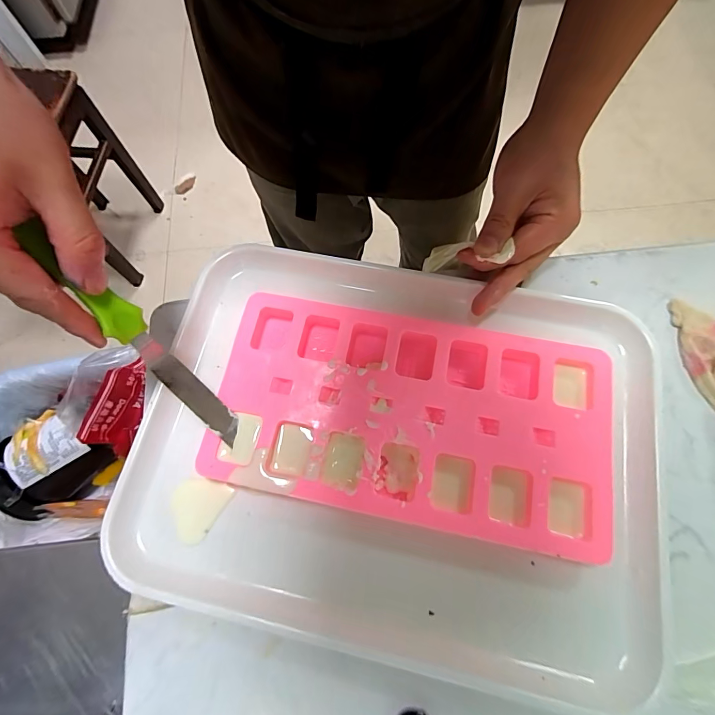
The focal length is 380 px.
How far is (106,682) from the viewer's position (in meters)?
0.265

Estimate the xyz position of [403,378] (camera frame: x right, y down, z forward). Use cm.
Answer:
(3.5, 1.6, 28.7)

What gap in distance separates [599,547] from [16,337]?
172.5cm

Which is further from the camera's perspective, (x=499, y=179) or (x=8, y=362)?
(x=8, y=362)

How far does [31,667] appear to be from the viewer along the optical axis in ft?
0.889

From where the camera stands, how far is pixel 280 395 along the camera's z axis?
287 mm

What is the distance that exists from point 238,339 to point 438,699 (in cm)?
28.3

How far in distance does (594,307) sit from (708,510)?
16.7cm

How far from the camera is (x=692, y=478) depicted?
28.0cm

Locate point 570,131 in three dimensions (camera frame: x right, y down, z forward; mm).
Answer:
(168, -178, 297)

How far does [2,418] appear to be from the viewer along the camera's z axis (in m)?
0.620

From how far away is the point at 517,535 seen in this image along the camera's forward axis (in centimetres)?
25.1

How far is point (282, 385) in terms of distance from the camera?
0.289m

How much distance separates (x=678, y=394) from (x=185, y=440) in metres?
0.391

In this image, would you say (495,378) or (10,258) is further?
(495,378)

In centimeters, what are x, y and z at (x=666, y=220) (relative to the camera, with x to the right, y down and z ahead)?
(127.0, -56.1, 154.4)

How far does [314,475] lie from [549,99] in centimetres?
34.5

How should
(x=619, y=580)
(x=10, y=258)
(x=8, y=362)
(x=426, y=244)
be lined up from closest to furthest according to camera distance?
(x=10, y=258) < (x=619, y=580) < (x=426, y=244) < (x=8, y=362)

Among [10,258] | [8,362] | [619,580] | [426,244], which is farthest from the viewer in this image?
[8,362]

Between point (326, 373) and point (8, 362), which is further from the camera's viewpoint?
point (8, 362)

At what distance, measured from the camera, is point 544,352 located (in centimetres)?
28.8

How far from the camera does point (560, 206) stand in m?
0.278

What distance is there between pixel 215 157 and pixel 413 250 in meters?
1.216
